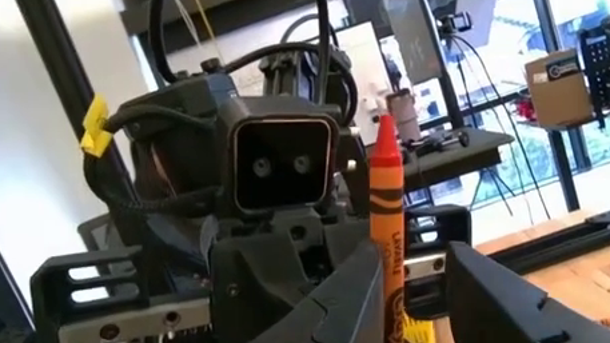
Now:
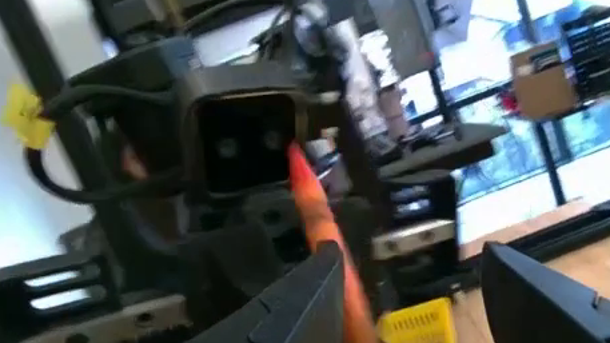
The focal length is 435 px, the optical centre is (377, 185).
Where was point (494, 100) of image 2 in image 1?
[511, 106]
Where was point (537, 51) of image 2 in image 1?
[554, 59]
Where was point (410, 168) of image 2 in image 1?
[417, 173]
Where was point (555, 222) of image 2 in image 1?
[550, 232]
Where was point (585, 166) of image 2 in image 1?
[602, 175]
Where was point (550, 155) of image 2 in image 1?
[567, 163]
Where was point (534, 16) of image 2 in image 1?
[558, 22]
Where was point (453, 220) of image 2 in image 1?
moved
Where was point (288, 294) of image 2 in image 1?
on the gripper
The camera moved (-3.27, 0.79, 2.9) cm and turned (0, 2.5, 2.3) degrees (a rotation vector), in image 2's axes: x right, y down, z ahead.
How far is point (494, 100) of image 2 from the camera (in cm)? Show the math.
Same point in image 1: (511, 106)
Lens distortion: small
Corrected for the turn = (511, 106) rotated by (0, -2.5, -2.3) degrees = (487, 102)
Parallax in x = 487 − 494 = -7 px, too small to triangulate
Depth ≈ 357.6 cm
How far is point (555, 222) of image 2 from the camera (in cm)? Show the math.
Same point in image 1: (550, 232)
Lens distortion: small
Corrected for the turn = (550, 232) rotated by (0, -2.5, -2.3) degrees = (530, 225)
Parallax in x = 530 − 555 = -25 px
Pixels from centre = 530 − 377 = 153 px
Depth = (focal length × move right − pixels from centre × move ahead) ÷ parallax = (435 × (-3.27) − 153 × 2.9) ÷ (-25) = (-1422.45 − 443.7) ÷ (-25) = -1866.15 ÷ (-25) = 74.6 cm
